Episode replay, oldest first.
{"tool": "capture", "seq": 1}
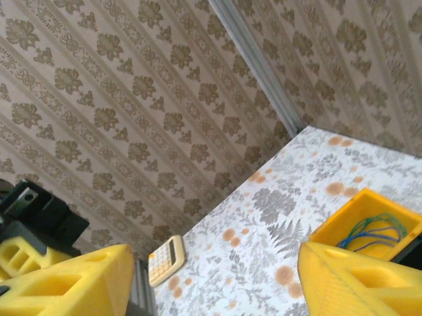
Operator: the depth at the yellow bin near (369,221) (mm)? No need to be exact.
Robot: The yellow bin near (369,221) sits about 485 millimeters away.
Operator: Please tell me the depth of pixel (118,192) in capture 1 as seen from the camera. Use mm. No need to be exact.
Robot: Its depth is about 812 millimeters.
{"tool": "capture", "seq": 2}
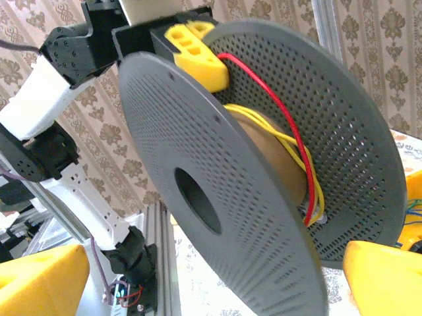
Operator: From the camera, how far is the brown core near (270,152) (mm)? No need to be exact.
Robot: I'd say 156 millimeters.
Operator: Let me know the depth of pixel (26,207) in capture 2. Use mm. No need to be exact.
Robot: Maybe 1305 millimeters.
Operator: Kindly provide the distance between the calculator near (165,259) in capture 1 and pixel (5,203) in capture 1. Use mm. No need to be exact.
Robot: They're about 630 millimeters apart.
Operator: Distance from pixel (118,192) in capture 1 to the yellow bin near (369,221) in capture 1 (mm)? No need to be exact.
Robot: Straight line: 678 millimeters.
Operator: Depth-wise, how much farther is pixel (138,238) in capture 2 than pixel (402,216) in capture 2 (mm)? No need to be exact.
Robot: About 461 millimeters further away.
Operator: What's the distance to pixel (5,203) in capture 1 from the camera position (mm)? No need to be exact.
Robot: 201 millimeters, roughly.
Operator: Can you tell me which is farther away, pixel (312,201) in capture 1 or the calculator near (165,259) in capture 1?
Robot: The calculator near (165,259) in capture 1, I'd say.
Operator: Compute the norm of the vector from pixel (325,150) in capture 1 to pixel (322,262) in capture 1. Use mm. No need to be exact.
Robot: approx 718 millimeters
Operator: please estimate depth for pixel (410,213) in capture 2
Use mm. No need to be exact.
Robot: Roughly 479 millimeters.
